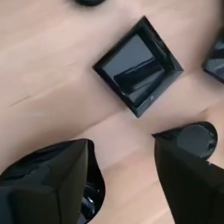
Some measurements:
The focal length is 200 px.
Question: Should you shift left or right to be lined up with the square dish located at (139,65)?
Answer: Right

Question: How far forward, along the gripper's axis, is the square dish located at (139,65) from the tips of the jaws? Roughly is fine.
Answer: 4 inches

